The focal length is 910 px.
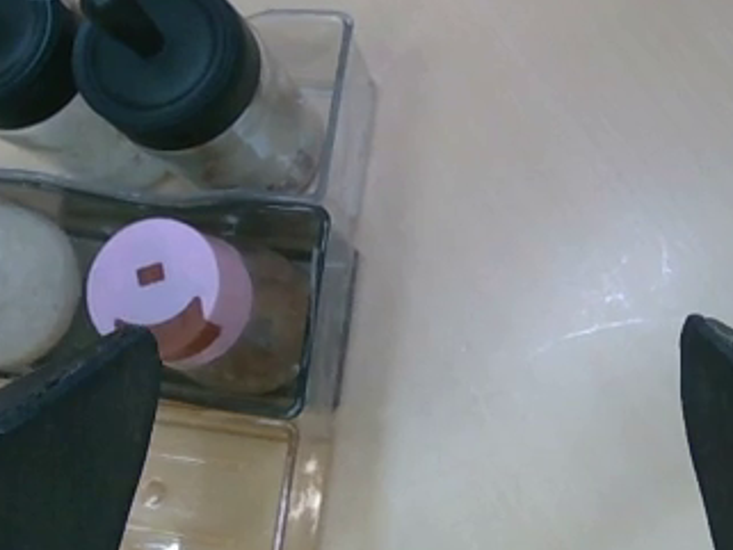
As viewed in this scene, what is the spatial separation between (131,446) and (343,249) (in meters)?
0.240

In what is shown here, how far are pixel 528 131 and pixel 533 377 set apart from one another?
10.9 cm

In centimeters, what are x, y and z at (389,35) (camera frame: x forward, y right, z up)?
(42.1, 1.1, 11.3)

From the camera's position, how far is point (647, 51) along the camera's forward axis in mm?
392

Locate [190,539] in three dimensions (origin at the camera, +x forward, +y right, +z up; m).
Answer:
(0.395, -0.074, -0.112)

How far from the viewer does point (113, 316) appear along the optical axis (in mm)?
305

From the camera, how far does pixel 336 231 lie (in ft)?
1.188

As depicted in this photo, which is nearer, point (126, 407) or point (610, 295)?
point (126, 407)

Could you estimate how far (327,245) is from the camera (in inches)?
13.75

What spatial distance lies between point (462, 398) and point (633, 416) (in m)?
0.071

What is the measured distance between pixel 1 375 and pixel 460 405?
185mm

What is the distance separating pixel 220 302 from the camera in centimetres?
30.3

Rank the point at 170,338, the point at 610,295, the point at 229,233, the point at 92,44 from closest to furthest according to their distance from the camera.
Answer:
1. the point at 170,338
2. the point at 92,44
3. the point at 229,233
4. the point at 610,295

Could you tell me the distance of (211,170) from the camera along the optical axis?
0.356 meters

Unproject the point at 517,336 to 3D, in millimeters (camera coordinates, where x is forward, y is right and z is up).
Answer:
(383, 64, -26)

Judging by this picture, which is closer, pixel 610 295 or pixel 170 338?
pixel 170 338

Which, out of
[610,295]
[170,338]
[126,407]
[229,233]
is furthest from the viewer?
[610,295]

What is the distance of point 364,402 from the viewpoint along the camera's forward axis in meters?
0.393

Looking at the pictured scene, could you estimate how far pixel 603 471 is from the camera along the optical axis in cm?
36.5

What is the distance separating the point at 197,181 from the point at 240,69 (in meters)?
0.065

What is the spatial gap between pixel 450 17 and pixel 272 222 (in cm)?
14.2

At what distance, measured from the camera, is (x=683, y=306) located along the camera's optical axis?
0.369 m
